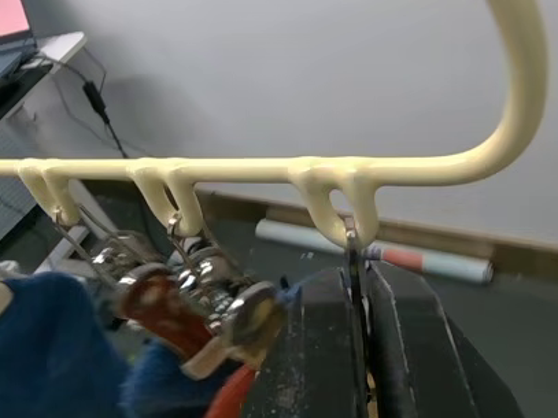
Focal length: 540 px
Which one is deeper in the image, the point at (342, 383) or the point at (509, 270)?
point at (509, 270)
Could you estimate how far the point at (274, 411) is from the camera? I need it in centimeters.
6.3
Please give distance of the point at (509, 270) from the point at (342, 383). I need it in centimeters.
105.2
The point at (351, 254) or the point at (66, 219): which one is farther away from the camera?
point at (66, 219)
